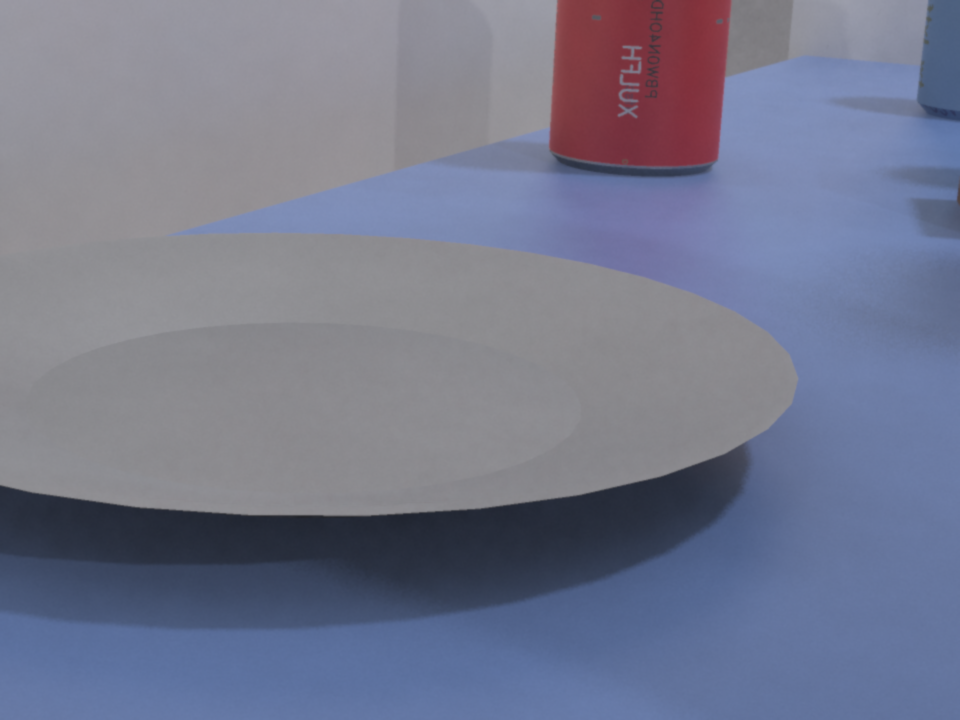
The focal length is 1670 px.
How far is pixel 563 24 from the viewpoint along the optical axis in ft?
2.311

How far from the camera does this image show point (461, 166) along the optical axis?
70.7cm

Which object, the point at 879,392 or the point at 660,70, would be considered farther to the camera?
the point at 660,70

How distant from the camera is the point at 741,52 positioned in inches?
134.80

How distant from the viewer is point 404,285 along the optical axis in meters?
0.457

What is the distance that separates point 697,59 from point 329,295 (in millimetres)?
292

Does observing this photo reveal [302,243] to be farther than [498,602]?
Yes

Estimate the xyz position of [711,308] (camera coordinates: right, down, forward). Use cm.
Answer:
(5.8, -1.3, 41.9)

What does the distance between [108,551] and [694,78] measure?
17.62 inches

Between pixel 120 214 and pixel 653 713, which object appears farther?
pixel 120 214

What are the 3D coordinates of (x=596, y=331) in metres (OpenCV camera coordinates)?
(0.029, -0.007, 0.422)

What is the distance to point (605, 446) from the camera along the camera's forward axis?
33.9 cm

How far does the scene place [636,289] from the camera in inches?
17.31

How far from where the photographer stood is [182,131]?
693 mm

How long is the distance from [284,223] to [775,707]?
1.175 feet

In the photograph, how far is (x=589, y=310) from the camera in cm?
43.4

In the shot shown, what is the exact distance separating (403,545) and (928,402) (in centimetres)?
16.2

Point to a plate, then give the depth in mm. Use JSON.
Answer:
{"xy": [360, 375], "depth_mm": 399}
